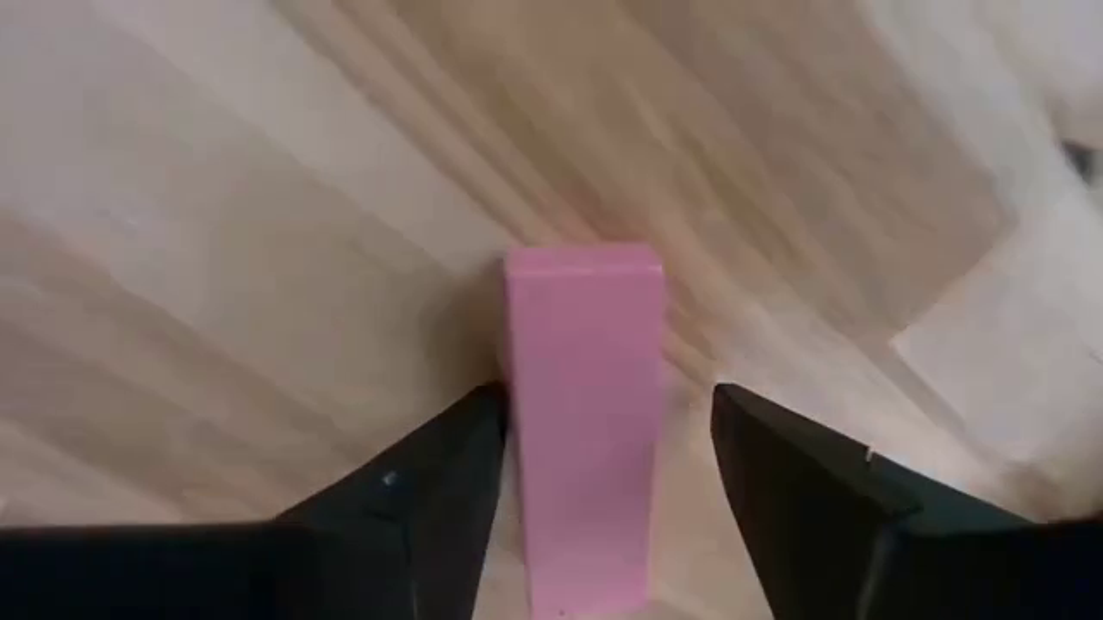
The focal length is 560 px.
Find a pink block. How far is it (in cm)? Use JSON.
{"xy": [588, 293], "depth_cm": 8.2}
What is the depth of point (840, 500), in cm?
6.7
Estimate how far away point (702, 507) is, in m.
0.120
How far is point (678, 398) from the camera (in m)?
0.108
